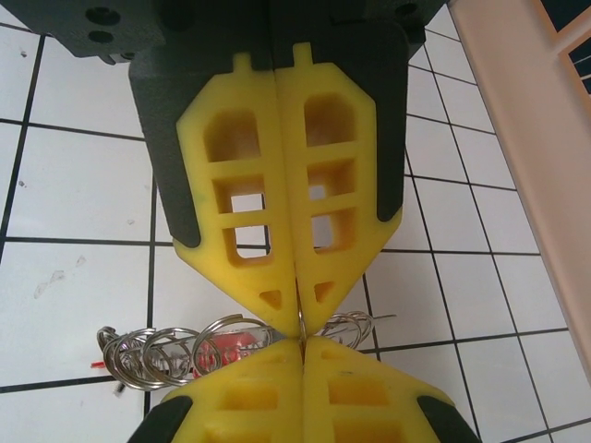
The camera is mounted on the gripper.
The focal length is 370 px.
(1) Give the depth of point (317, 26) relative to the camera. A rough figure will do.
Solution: 7 centimetres
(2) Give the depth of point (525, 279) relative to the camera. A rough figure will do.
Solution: 47 centimetres
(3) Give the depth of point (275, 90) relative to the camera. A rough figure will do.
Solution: 7 centimetres
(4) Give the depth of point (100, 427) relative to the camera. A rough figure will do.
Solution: 24 centimetres
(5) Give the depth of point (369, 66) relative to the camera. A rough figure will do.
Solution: 7 centimetres
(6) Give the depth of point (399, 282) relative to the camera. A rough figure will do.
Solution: 38 centimetres
